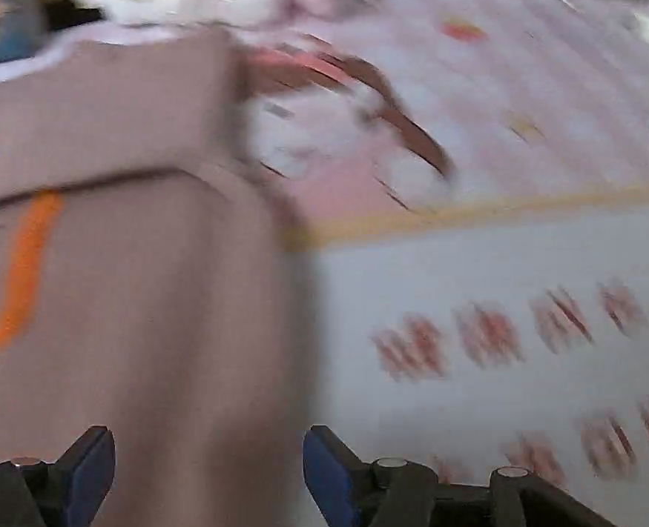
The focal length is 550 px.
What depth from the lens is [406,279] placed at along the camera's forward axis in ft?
0.803

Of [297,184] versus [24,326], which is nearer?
[24,326]

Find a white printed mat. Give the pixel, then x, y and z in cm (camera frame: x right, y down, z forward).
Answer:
[522, 347], at (8.4, 3.3, 22.1)

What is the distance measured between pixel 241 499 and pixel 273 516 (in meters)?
0.012

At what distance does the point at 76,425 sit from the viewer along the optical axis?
189 mm

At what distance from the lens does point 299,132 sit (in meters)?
0.317

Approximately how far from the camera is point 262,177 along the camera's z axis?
290 mm

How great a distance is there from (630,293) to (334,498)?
20.6 centimetres

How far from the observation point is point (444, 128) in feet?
1.048

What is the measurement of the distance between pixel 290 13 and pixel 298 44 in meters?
0.044

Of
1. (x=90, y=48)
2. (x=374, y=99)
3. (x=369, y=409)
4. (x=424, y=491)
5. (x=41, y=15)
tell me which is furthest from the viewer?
(x=41, y=15)

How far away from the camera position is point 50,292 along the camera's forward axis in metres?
0.232

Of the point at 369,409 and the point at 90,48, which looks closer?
the point at 369,409

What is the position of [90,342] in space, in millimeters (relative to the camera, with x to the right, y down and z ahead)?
(-97, 33, 214)

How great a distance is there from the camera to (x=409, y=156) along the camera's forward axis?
0.301 meters

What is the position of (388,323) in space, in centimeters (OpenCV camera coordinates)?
(2.7, 2.4, 22.9)

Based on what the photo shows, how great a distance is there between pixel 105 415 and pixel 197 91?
0.221 meters

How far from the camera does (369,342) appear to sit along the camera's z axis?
22.3 cm
